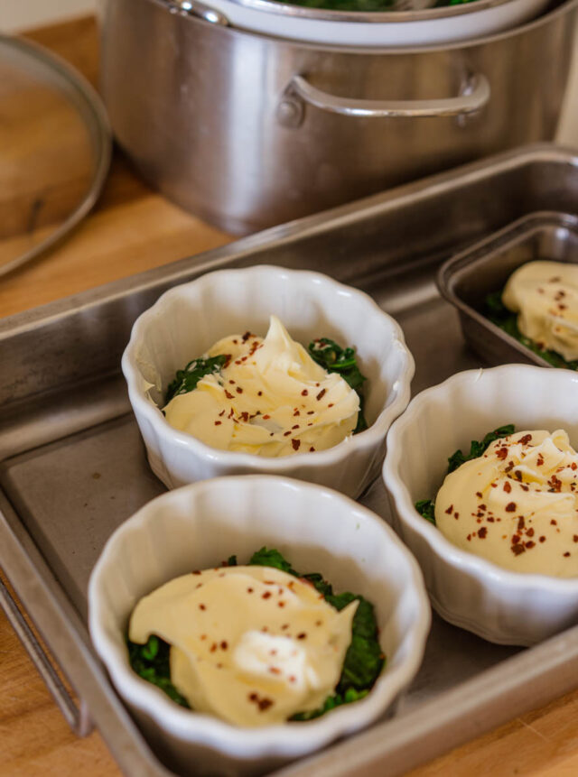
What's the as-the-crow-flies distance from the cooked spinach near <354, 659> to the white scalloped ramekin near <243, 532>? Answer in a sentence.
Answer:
The distance of the cooked spinach near <354, 659> from the white scalloped ramekin near <243, 532> is about 62 millimetres.
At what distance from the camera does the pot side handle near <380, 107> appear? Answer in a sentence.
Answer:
The camera is separated from the pot side handle near <380, 107> by 586 millimetres.
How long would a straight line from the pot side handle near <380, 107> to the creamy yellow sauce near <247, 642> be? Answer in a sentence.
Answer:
The distance from the pot side handle near <380, 107> to the creamy yellow sauce near <247, 642> is 242 millimetres.
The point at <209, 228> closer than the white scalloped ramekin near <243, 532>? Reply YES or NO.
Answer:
NO
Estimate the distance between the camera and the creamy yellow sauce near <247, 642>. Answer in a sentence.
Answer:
From the viewpoint of this photo, the creamy yellow sauce near <247, 642> is 454 millimetres away.
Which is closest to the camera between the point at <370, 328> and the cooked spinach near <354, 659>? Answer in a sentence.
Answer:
From the camera's viewpoint, the closer of the point at <370, 328> and the cooked spinach near <354, 659> is the cooked spinach near <354, 659>.
